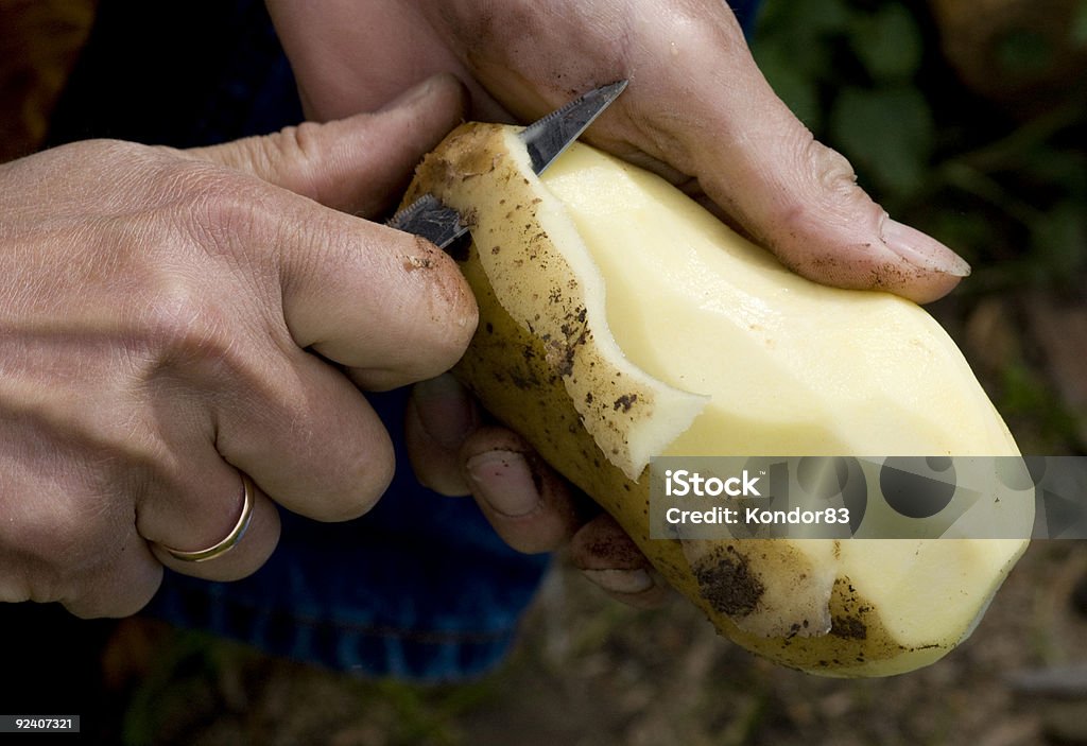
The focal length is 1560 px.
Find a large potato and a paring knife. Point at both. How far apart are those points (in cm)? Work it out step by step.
Large potato: at (717, 380), depth ≈ 29.2 cm
Paring knife: at (538, 150), depth ≈ 30.7 cm
Gap in the image plane ≈ 5.6 cm
Depth gap = 30.7 − 29.2 = 1.5 cm
Straight-line distance = √(gap in the image plane² + depth gap²) = √(5.6² + 1.5²) = 5.8 cm
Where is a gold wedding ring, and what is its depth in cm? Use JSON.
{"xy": [228, 537], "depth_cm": 31.1}
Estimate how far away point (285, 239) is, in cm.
28.9
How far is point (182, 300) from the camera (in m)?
0.28
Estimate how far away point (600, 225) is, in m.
0.30
